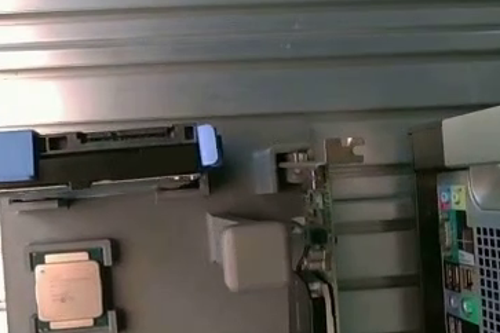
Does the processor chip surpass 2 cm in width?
yes
